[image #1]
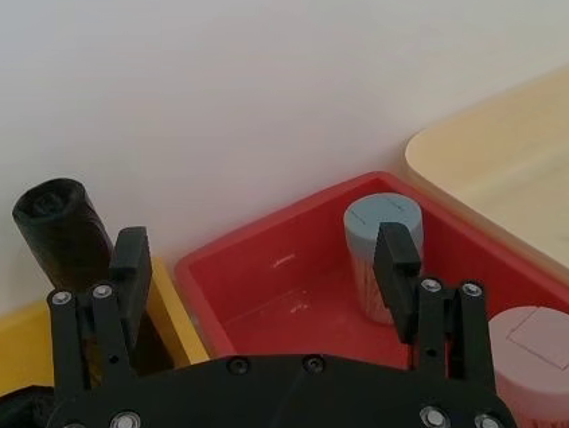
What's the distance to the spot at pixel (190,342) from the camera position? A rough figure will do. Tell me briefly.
The depth is 32 centimeters.

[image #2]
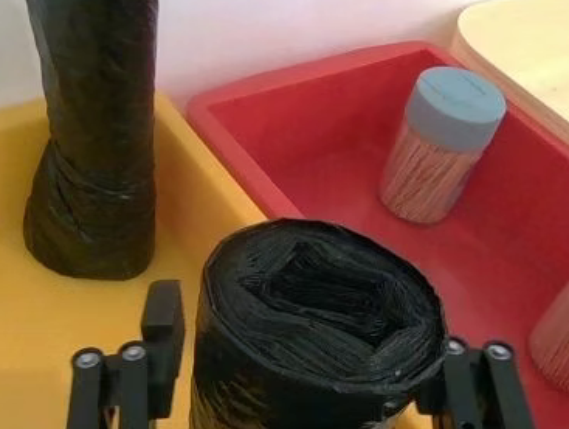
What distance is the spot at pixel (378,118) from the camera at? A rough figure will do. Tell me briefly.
About 43 centimeters.

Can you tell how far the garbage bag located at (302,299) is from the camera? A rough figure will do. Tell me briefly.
About 14 centimeters.

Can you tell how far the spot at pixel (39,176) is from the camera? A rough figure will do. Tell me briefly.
29 centimeters, roughly.

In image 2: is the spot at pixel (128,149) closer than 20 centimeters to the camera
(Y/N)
N

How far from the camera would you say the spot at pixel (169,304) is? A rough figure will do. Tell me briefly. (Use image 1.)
It's roughly 36 centimeters from the lens.

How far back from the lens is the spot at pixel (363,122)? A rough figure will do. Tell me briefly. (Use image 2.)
42 centimeters.

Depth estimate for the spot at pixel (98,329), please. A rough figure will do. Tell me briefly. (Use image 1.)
Around 14 centimeters.

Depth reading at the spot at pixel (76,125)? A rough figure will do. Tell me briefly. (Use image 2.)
25 centimeters from the camera.

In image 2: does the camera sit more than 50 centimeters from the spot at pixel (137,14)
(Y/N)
N

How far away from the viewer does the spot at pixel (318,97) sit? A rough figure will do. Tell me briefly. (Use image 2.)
It's roughly 38 centimeters from the lens.

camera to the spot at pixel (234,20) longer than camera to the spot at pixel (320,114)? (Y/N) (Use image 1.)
N

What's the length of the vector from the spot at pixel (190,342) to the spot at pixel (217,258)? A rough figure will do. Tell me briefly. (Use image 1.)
They're about 8 centimeters apart.

